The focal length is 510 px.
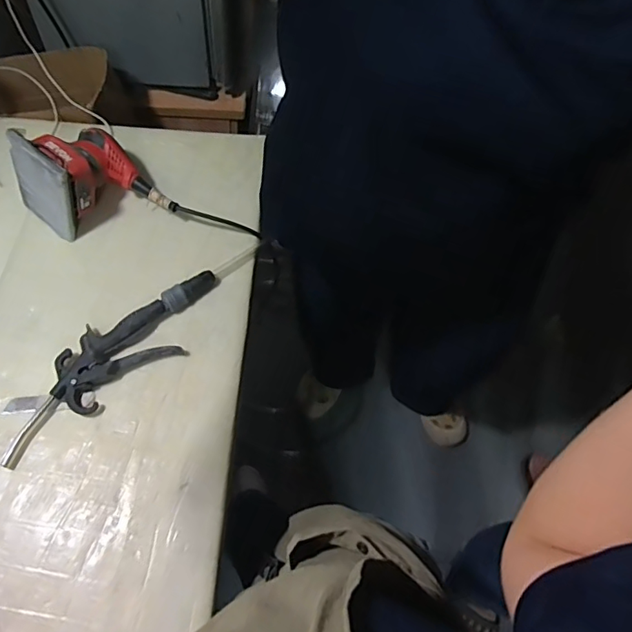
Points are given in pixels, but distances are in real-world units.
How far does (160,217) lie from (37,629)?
49.6cm

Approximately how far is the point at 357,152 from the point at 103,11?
0.664m

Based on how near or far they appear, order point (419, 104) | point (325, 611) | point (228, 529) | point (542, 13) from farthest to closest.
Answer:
point (228, 529) > point (419, 104) > point (542, 13) > point (325, 611)

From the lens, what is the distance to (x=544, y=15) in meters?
0.338

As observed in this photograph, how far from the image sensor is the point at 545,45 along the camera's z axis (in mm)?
349

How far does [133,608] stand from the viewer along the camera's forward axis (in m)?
0.501

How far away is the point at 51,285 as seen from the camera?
2.056 feet

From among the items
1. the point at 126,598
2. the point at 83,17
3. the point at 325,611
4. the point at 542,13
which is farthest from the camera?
the point at 83,17

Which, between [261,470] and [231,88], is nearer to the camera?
[231,88]

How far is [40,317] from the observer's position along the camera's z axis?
608mm

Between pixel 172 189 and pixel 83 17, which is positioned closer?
pixel 172 189

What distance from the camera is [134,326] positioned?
1.971 feet

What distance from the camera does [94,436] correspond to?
55.9 centimetres

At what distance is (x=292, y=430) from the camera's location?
132.1 cm

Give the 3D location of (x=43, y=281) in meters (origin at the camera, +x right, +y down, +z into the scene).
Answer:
(-0.362, -0.046, 0.627)

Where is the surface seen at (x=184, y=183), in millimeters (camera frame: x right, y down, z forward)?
(-202, -203, 737)

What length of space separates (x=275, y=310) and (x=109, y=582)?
2.365 feet

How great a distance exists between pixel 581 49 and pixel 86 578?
0.618 metres

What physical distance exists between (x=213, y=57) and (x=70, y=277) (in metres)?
0.532

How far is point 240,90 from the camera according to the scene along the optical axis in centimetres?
99.5

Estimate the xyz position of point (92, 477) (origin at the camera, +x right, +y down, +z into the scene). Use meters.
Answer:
(-0.246, 0.174, 0.541)

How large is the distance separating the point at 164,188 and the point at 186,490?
43.0 centimetres

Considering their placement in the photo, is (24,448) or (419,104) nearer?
(419,104)
